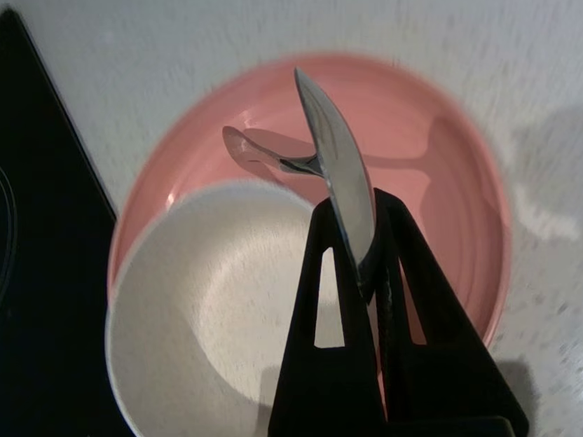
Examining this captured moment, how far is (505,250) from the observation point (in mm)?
180

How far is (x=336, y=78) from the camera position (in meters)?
0.246

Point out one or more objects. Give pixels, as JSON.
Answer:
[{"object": "spoon", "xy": [298, 165]}]

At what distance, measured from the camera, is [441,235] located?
20.4 centimetres

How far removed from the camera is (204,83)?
305 millimetres
